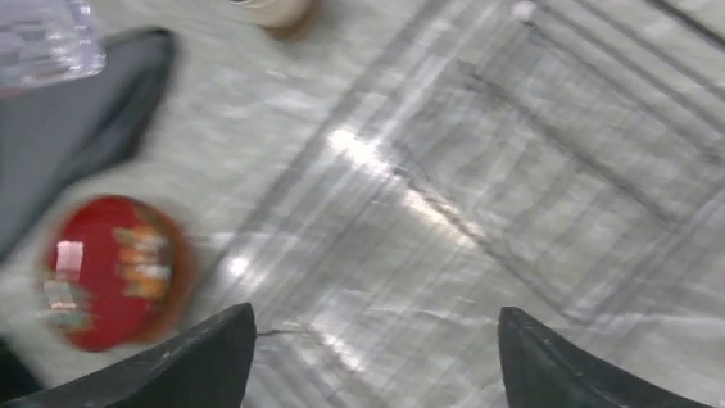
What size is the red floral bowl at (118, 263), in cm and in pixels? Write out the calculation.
Physical size: about 15.6 cm
Edge pixels: (42, 284), (191, 256)
Size in pixels = sqrt((191 - 42)^2 + (284 - 256)^2) = 152 px
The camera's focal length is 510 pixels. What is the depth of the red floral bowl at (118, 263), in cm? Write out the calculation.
Distance from the camera = focal length * physical size / size in pixels = 510 * 15.6 / 152 = 52.3 cm
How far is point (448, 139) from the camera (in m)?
0.470
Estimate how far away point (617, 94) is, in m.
0.435
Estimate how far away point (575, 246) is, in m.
0.432
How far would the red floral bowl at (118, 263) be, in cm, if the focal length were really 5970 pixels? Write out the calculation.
Distance from the camera = focal length * physical size / size in pixels = 5970 * 15.6 / 152 = 612.7 cm
